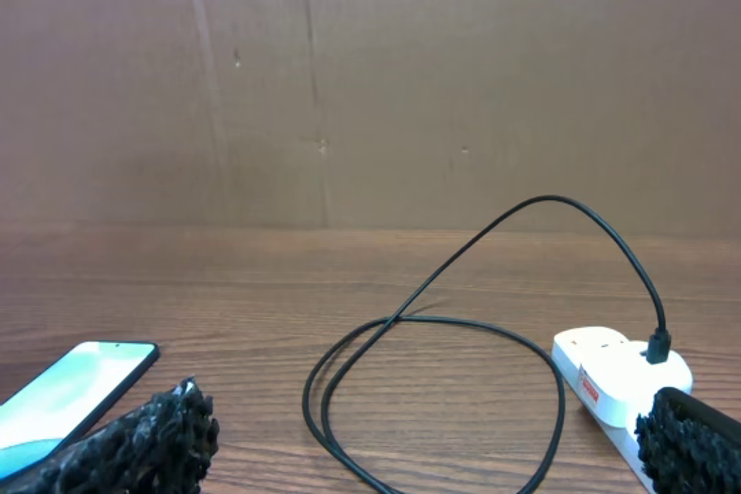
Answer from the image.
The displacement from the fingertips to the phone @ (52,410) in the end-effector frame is 27.8 centimetres left, 17.1 centimetres down and 16.7 centimetres forward.
